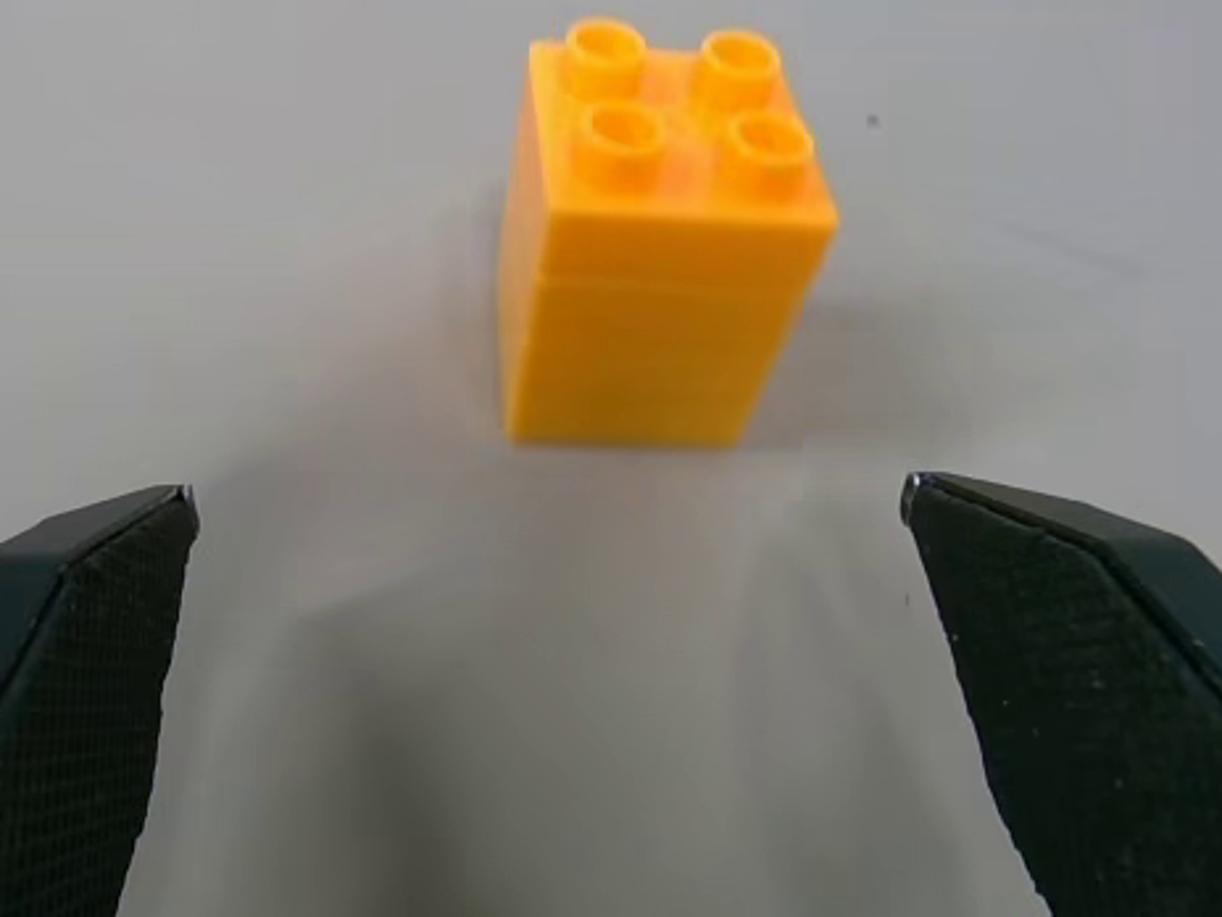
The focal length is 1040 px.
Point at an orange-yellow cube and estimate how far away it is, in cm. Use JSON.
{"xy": [664, 238], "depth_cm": 11.3}
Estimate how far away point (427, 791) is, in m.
0.109
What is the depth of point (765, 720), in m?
0.118
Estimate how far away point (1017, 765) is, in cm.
8.1
